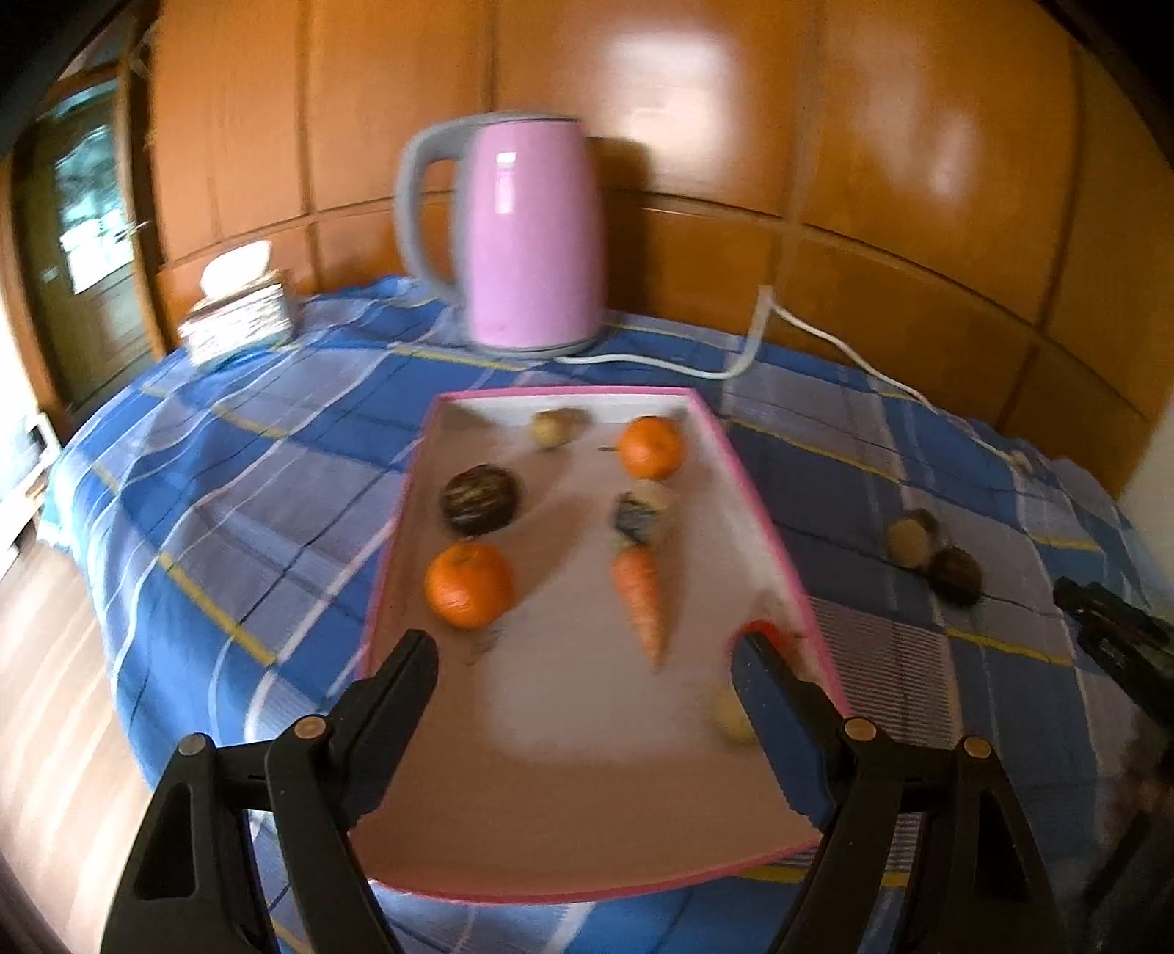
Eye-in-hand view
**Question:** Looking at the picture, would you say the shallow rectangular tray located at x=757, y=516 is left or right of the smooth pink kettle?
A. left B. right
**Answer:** B. right

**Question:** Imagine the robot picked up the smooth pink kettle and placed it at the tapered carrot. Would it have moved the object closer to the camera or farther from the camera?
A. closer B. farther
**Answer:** A. closer

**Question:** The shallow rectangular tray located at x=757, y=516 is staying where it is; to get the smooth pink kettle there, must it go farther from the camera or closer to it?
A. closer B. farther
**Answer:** A. closer

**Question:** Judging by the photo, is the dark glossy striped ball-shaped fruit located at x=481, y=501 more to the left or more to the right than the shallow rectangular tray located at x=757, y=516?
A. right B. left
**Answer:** B. left

